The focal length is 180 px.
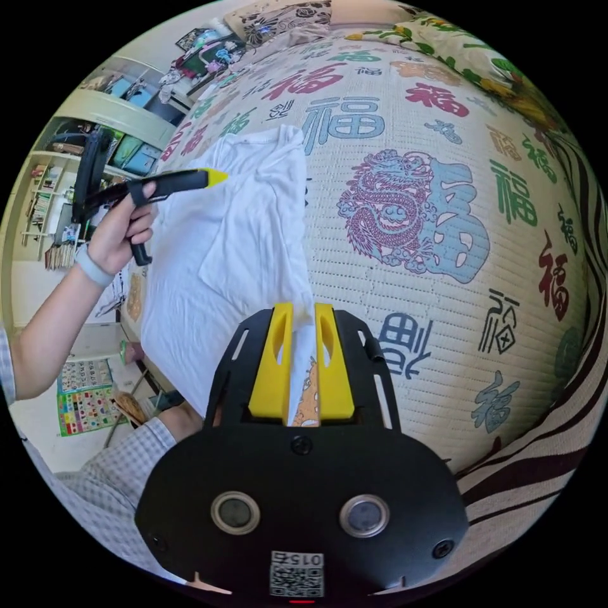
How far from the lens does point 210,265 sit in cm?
28.0

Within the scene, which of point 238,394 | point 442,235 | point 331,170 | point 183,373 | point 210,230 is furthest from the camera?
point 183,373

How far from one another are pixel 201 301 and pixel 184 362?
0.157 m

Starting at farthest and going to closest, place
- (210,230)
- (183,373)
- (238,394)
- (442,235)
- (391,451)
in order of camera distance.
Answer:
(183,373), (210,230), (442,235), (238,394), (391,451)

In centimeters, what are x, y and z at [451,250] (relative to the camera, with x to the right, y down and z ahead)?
(16.1, -6.4, 15.1)

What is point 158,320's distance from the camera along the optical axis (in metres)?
0.378

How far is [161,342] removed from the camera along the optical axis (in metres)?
0.375

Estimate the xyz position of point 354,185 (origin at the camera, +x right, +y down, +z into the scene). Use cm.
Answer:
(6.2, -15.1, 18.5)

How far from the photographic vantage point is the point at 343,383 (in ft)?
0.223

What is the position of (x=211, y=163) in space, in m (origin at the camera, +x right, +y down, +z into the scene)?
(-0.215, -0.332, 0.293)

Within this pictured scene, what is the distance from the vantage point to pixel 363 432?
4.7cm

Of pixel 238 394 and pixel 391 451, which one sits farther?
pixel 238 394

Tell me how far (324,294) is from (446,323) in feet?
0.469

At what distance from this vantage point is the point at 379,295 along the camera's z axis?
183 mm

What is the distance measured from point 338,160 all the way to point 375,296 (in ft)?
0.625

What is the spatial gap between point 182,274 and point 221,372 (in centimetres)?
34.5

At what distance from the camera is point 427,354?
165 millimetres

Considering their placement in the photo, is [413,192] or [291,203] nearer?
[413,192]

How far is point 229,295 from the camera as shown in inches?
10.34

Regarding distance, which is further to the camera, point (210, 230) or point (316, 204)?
point (210, 230)

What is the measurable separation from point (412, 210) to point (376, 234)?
0.178 ft

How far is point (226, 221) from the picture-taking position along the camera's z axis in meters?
0.264

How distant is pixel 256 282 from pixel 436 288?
22.4 cm
